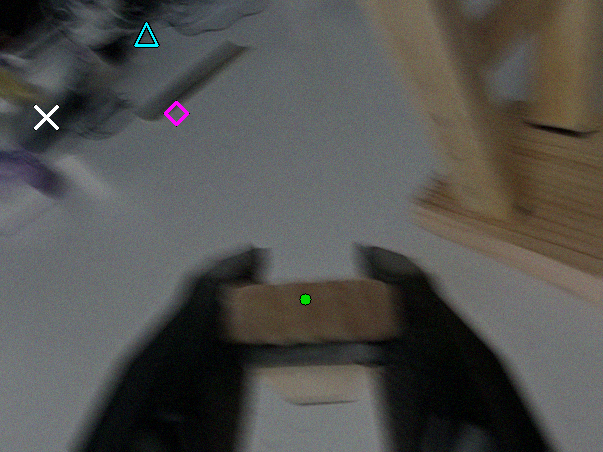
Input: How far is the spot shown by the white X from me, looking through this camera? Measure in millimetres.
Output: 691 millimetres
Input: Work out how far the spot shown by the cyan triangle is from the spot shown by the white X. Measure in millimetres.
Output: 382 millimetres
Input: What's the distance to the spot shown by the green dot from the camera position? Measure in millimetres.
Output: 70 millimetres
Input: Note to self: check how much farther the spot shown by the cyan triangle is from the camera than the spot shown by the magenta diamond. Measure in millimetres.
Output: 352 millimetres
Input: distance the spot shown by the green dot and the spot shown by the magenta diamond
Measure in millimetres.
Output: 582 millimetres
